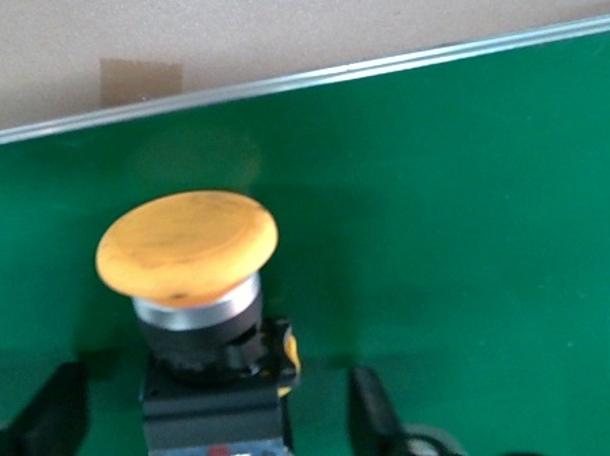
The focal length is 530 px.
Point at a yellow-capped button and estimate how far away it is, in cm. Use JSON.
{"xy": [190, 246], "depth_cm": 11.6}
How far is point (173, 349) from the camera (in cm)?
12.1
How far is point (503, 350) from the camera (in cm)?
14.8
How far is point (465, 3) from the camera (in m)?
0.185
